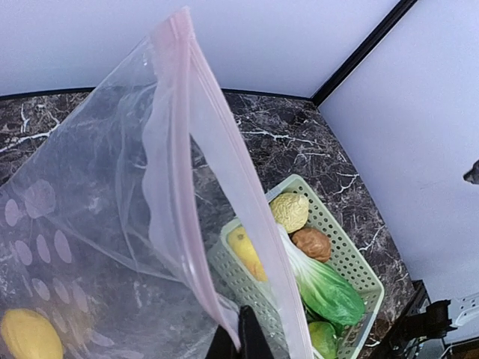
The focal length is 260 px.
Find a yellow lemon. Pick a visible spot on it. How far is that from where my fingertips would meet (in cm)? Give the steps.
Where the fingertips would meet: at (239, 316), depth ≈ 9.2 cm
Yellow lemon: at (240, 243), depth ≈ 31.6 cm
Forward = object depth - fingertip depth = 31.6 - 9.2 = 22.4 cm
Right of the fingertips ≈ 0.7 cm
Down from the fingertips ≈ 2.5 cm
Distance = sqrt(forward^2 + right^2 + down^2) = sqrt(22.4^2 + 0.7^2 + 2.5^2) = 22.5 cm
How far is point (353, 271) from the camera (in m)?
0.433
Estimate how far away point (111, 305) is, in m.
0.248
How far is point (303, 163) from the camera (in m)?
0.612
